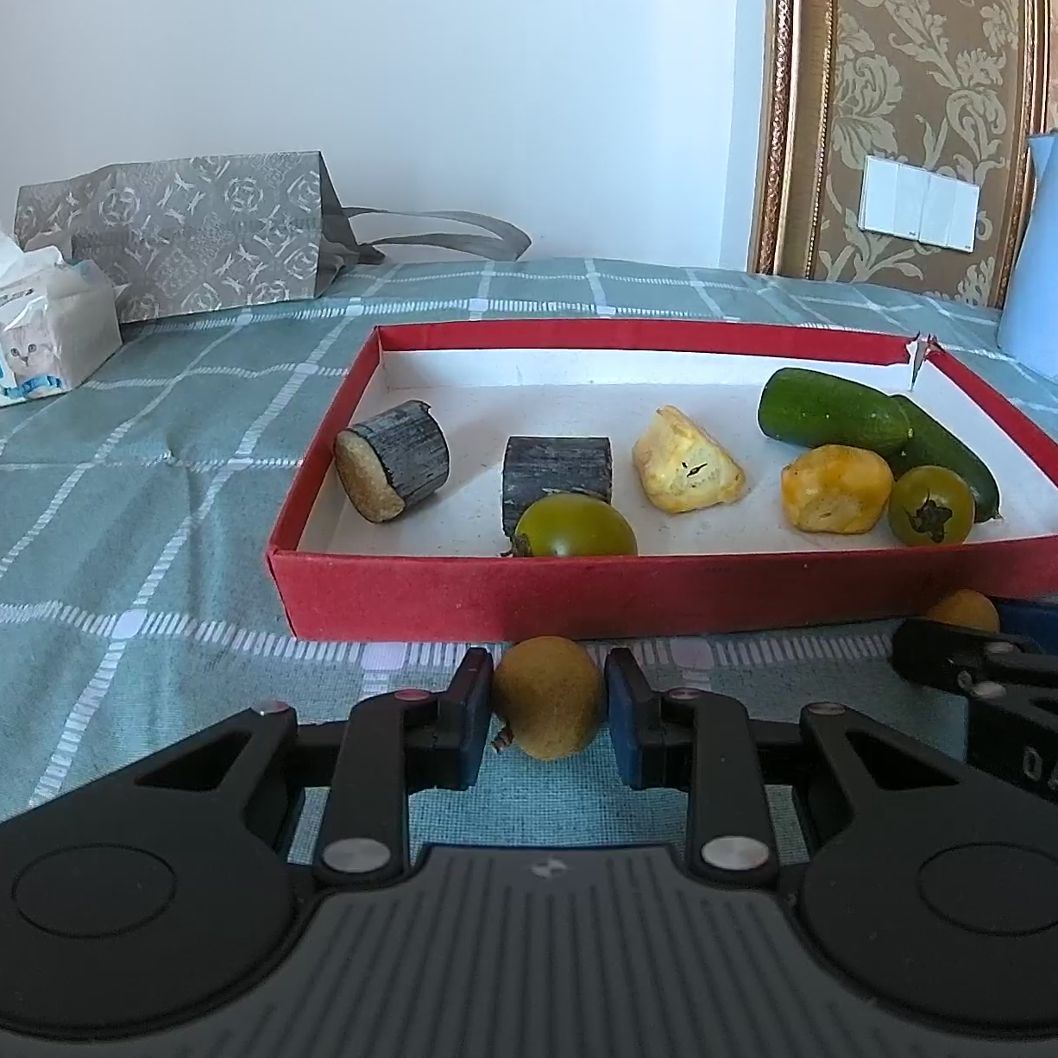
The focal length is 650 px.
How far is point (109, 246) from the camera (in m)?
0.39
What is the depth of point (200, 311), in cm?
41.9
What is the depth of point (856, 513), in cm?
22.2
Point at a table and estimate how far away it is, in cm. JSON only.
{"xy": [79, 558], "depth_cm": 20.4}
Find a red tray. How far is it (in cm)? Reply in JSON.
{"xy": [691, 584], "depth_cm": 17.3}
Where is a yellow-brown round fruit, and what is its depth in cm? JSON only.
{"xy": [549, 696], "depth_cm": 13.7}
